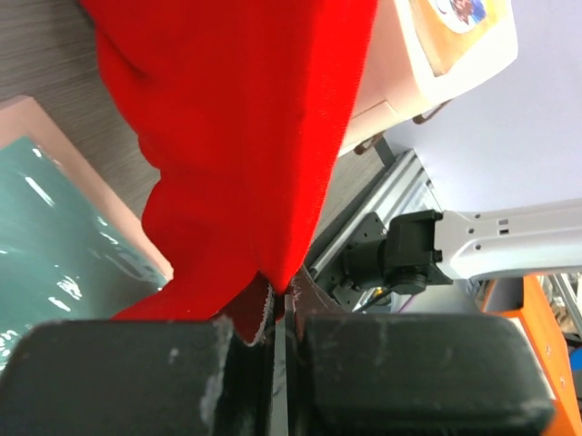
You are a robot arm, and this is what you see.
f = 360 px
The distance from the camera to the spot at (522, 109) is 55 cm.
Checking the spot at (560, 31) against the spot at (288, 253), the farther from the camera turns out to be the spot at (560, 31).
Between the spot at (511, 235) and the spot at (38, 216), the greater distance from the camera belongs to the spot at (511, 235).
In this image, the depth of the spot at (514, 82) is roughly 54 cm.
